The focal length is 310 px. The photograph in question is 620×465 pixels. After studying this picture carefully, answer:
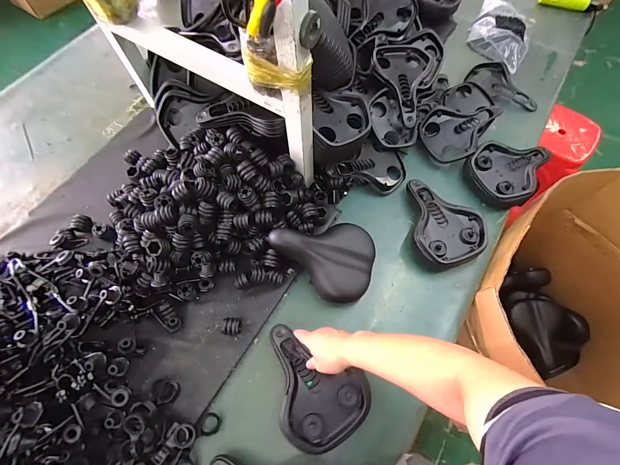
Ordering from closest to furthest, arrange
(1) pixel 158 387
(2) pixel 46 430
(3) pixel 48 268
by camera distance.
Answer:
(2) pixel 46 430, (1) pixel 158 387, (3) pixel 48 268

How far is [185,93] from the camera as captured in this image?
816mm

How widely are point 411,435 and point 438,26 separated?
4.371 feet

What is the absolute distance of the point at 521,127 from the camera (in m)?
0.979

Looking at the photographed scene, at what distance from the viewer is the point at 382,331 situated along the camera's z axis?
725 mm

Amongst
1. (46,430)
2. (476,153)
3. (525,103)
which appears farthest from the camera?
(525,103)

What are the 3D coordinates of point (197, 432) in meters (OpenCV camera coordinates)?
(-0.223, 0.397, 0.602)

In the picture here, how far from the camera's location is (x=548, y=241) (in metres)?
1.151

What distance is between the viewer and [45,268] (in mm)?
698

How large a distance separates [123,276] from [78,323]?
0.130 m

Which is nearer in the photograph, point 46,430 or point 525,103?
point 46,430

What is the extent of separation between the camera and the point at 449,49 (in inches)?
44.20

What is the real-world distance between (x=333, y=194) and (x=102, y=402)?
66.4 centimetres

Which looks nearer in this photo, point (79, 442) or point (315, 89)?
point (79, 442)

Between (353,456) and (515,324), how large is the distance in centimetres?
92.1

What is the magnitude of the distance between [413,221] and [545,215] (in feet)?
2.112

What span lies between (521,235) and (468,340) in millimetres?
294

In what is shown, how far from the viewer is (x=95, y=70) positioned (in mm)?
1102

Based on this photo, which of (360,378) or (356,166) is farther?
(356,166)

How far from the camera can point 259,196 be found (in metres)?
0.727

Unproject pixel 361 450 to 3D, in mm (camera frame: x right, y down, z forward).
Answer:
(106, 449, 611)

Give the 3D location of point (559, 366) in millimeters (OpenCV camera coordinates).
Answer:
(989, 530, 1159)

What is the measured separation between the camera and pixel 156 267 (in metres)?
0.668
